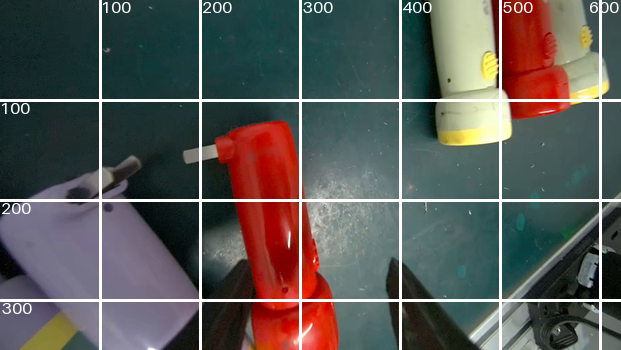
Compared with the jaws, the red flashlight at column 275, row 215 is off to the left.
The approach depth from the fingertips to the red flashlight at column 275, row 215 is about 15mm.
